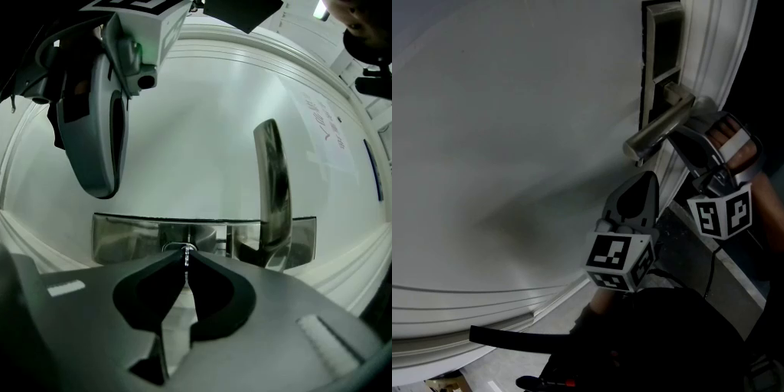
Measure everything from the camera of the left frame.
the metal lock plate at column 126, row 234 or the point at column 193, row 131 farther away - The point at column 193, row 131.
depth reading for the point at column 178, row 133 - 16.2 cm.
farther-by the point at column 162, row 110 vs the point at column 102, row 218 - 3.2 cm.
